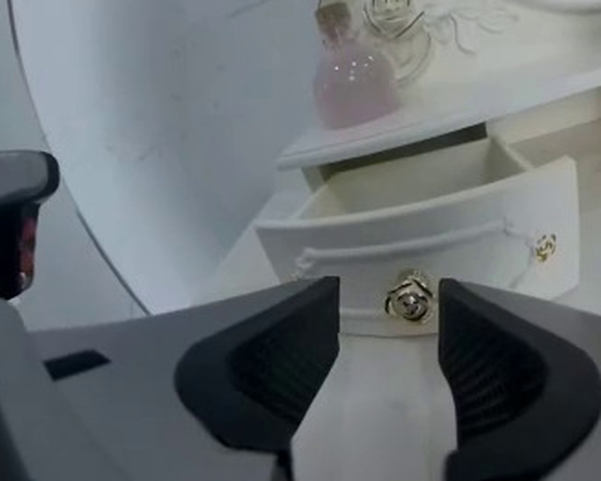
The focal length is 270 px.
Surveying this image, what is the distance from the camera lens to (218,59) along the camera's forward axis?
324mm

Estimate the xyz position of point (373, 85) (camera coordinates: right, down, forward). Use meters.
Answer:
(0.052, -0.119, 0.185)

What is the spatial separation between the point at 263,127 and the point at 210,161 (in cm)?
11.0

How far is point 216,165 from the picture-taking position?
1.379 ft

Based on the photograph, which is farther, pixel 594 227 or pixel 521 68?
pixel 521 68

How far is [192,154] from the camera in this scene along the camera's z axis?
423mm

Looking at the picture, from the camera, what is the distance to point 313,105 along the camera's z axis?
0.317m

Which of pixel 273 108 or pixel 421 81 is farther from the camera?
pixel 273 108

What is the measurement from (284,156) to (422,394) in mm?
177

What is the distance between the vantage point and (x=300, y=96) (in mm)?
316

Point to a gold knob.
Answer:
(410, 304)

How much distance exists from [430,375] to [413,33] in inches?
11.03

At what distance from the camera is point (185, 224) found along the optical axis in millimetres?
515

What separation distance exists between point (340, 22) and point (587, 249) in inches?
9.68

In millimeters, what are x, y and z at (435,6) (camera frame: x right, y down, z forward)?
(120, -223, 179)

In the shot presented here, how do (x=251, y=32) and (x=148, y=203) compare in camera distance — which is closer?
(x=251, y=32)

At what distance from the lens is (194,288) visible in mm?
628

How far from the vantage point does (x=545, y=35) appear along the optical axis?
0.496ft

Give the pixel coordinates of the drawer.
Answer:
(417, 205)
